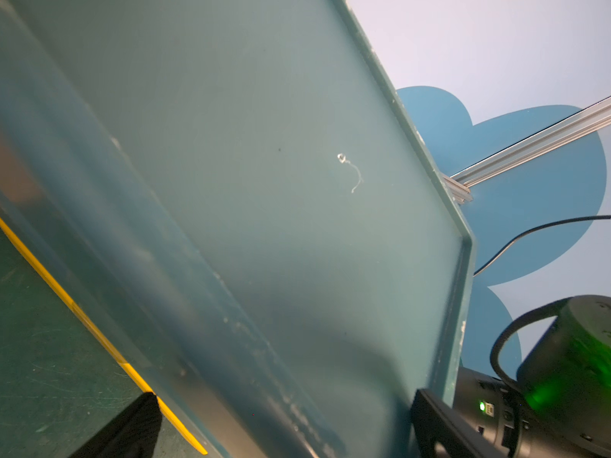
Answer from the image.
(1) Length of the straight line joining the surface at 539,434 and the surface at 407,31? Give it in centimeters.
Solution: 54.8 cm
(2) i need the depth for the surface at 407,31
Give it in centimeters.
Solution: 47.8 cm
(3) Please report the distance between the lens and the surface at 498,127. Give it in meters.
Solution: 0.564 m
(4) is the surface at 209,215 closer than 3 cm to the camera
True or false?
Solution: false
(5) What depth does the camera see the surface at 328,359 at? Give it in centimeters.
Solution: 8.6 cm
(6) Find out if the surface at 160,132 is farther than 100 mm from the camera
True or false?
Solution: false
